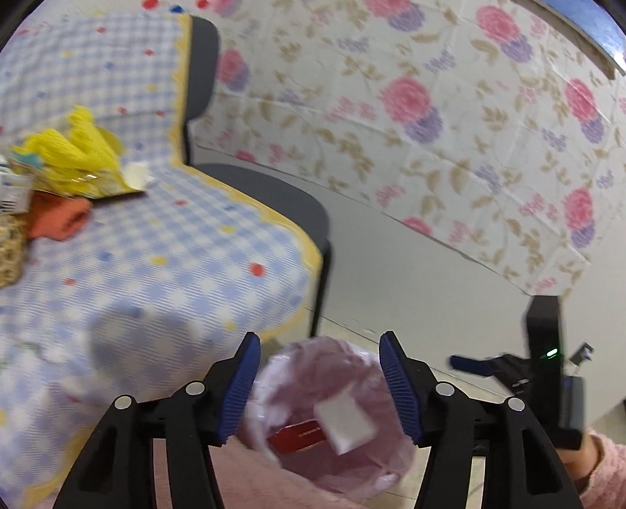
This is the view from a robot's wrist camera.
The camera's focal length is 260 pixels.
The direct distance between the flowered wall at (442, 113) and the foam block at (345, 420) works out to 622 millimetres.
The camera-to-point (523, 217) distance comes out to 452 millimetres.
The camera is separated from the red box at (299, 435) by 383 millimetres.
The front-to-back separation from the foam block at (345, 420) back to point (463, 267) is 211 millimetres.
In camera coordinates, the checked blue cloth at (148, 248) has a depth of 224 millimetres.
